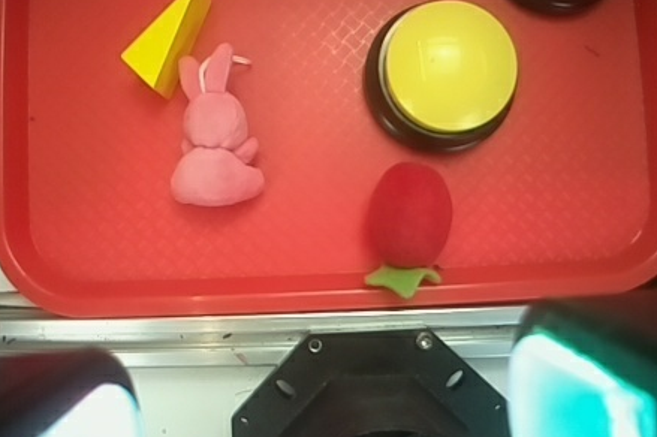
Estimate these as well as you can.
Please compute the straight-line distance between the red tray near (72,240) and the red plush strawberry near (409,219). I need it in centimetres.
19.4 cm

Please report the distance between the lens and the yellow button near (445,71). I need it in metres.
0.258 m

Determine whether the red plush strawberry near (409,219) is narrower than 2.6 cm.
No

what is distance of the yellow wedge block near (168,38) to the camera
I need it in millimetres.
260 mm

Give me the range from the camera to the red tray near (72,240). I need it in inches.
11.2 in

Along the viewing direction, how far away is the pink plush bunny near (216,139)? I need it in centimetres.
25.5 cm

